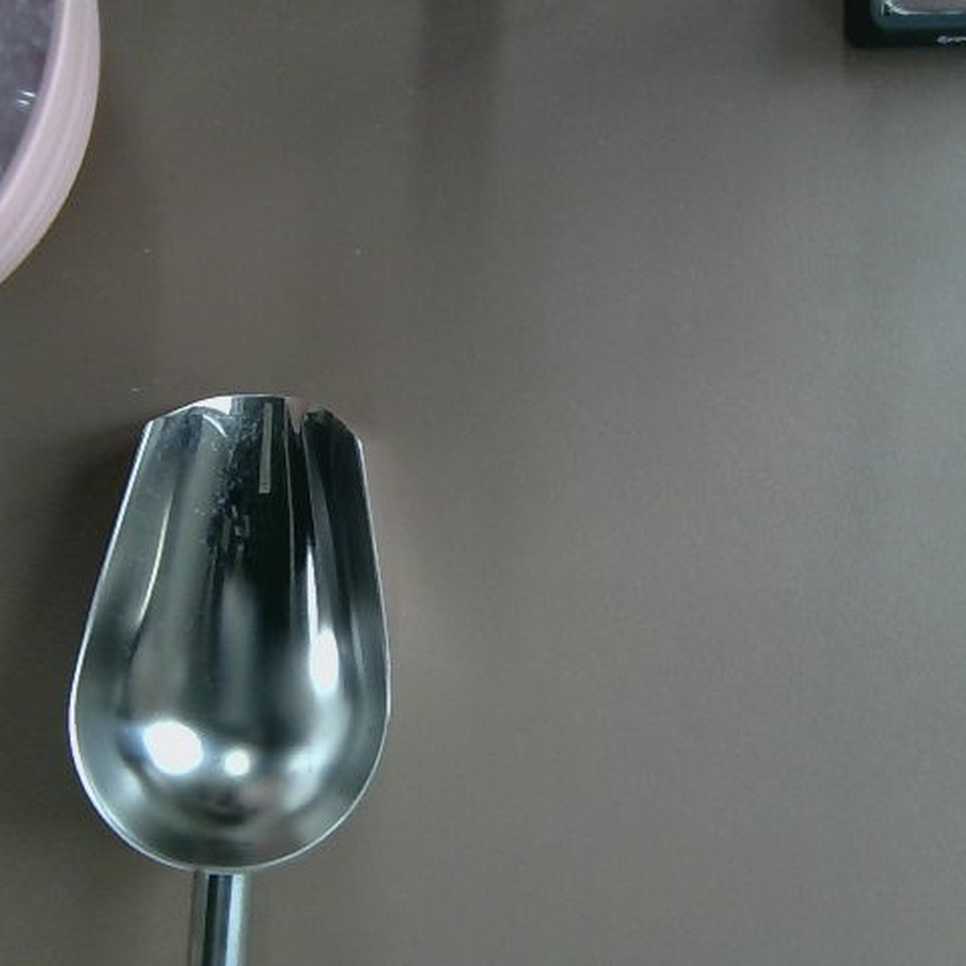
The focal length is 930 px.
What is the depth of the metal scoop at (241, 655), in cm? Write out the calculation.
Real span ≈ 15.0 cm
Edges: (190, 869), (301, 405)
Apparent span = √((301 − 190)² + (869 − 405)²) = 477 px
Distance = focal length × real span ÷ apparent span = 930 × 15.0 ÷ 477 = 29.2 cm
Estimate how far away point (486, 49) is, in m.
0.314
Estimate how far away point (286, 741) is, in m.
0.305
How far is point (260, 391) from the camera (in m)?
0.321
